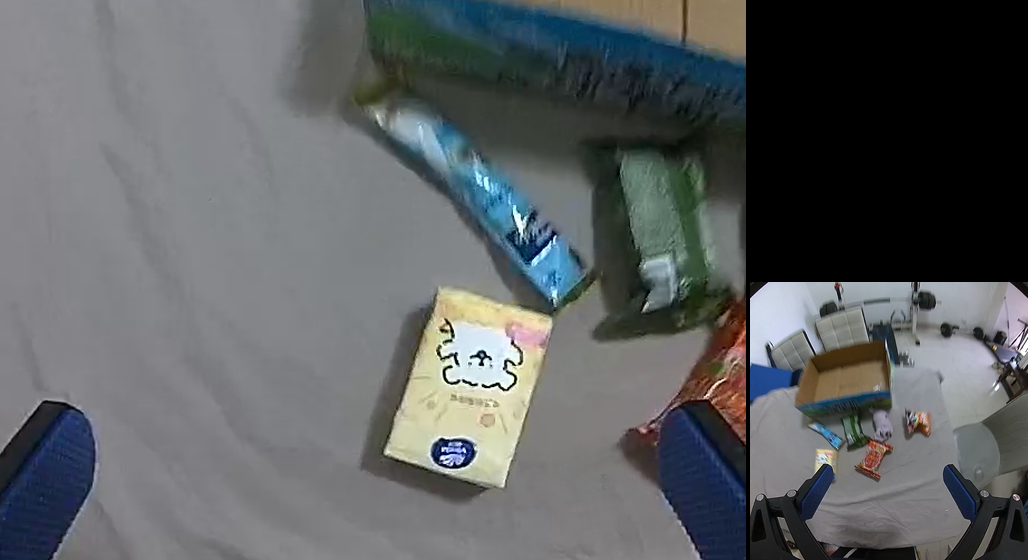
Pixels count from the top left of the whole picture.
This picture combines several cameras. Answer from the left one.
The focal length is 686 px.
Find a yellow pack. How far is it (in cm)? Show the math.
Pixel: (469, 396)
Edge pixels: (441, 474), (496, 303)
Apparent size = √((496 − 441)² + (474 − 303)²) = 180 px
Real size ≈ 9.6 cm
Depth = focal length × real size ÷ apparent size = 686 × 9.6 ÷ 180 = 36.6 cm
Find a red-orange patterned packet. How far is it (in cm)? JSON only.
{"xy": [735, 369], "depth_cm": 35.3}
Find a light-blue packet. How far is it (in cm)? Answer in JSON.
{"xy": [482, 204], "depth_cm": 37.9}
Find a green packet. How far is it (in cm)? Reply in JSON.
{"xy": [662, 239], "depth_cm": 37.4}
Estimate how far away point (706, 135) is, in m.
0.393
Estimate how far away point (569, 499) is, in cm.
34.4
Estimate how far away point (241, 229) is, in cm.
38.3
